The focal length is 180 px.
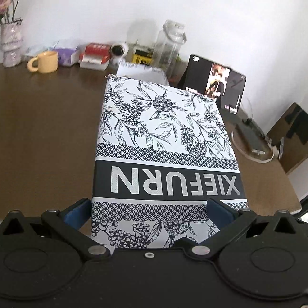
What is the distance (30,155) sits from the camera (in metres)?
0.32

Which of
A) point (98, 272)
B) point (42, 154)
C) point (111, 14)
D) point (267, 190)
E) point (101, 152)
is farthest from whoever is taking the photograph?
point (111, 14)

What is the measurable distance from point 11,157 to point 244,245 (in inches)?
16.59

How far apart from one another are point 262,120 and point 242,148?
0.75 metres

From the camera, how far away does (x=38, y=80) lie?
1.697ft

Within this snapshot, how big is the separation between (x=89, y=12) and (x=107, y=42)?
0.18 m

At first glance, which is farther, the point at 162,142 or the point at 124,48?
the point at 124,48

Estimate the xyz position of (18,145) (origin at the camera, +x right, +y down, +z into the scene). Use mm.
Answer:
(-311, -21, 321)

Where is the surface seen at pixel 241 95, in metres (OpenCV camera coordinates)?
(0.394, -0.261, 0.697)

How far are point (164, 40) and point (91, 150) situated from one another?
19.85 inches

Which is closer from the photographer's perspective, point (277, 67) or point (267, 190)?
point (267, 190)

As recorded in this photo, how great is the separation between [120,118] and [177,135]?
0.177ft

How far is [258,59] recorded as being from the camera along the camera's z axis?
766 mm

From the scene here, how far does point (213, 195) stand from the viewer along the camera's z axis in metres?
0.15

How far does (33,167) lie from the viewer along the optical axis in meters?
0.30

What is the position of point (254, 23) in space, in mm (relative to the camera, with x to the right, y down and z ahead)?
(523, -672, 613)

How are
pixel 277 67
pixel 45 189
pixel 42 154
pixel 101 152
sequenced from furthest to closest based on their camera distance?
pixel 277 67 > pixel 42 154 > pixel 45 189 > pixel 101 152

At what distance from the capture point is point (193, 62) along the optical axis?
62.1cm

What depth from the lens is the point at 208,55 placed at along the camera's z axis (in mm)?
769

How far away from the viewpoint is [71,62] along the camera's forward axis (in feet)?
2.08

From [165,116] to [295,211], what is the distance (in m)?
0.57

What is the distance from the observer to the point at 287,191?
47.6 cm
